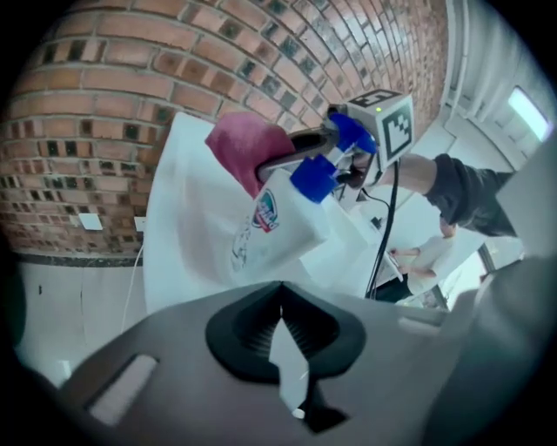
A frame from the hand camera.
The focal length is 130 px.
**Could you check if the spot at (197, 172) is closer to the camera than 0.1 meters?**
nope

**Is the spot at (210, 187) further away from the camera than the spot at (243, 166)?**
yep

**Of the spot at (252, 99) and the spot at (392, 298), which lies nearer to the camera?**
the spot at (252, 99)

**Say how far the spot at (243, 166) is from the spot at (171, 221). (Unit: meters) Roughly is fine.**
about 0.11 meters

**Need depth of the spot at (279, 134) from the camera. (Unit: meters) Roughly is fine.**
about 0.13 meters

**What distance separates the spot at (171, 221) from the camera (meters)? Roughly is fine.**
about 0.13 meters

